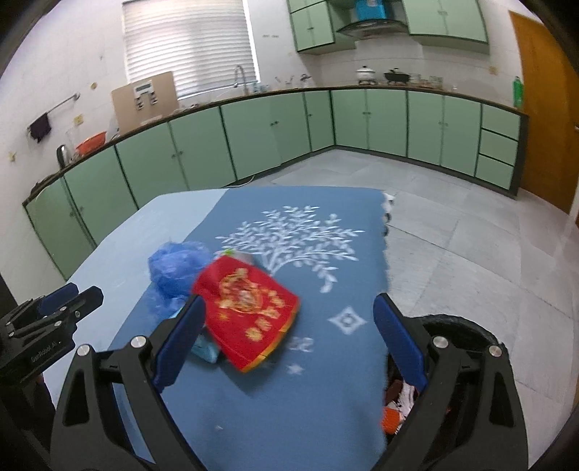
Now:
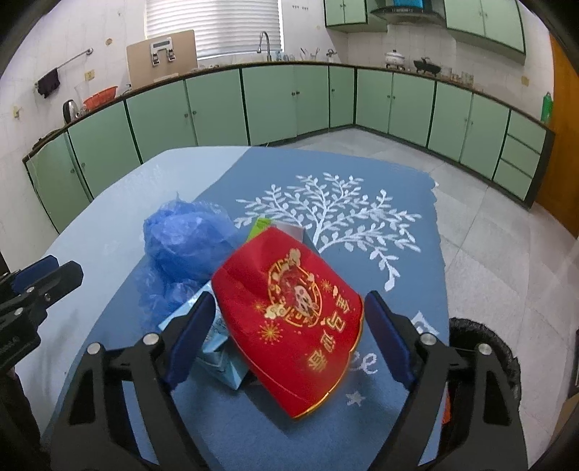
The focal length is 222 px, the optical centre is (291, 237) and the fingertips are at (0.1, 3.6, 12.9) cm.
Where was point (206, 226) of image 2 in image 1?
[190, 259]
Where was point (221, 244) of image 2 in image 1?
[200, 270]
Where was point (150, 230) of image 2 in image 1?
[153, 265]
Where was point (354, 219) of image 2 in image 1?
[305, 241]
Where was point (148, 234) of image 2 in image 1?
[152, 267]
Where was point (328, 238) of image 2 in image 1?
[282, 259]
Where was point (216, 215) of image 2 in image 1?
[199, 251]
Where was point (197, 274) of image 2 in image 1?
[186, 291]
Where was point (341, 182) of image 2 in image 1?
[298, 212]
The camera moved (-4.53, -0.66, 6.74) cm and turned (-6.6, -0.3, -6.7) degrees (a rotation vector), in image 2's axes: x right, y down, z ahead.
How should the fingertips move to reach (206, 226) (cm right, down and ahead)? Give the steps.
Match in image 1: (190, 259)
Lens distortion: too large to triangulate
Depth ≈ 14.0 cm
Right of the camera ≈ -5.6 cm
Down from the camera ≈ -0.7 cm
From the fingertips = (right, down, depth) - fingertips = (-5.6, -0.7, 14.0) - (0.1, 3.6, 12.9) = (-5.7, -4.3, 1.1) cm
Between the fingers? no
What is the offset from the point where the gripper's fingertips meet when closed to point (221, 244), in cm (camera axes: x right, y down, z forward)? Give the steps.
Match in image 1: (200, 270)
Lens distortion: too large to triangulate
Depth ≈ 14.8 cm
Right of the camera = (x - centre x) × depth / focal length = (221 - 291) × 14.8 / 222 = -4.7 cm
Down from the camera = (y - centre y) × depth / focal length = (244 - 237) × 14.8 / 222 = 0.5 cm
From the fingertips = (right, down, depth) - fingertips = (-4.7, 0.5, 14.8) - (0.1, 3.6, 12.9) = (-4.8, -3.1, 1.9) cm
Between the fingers? no
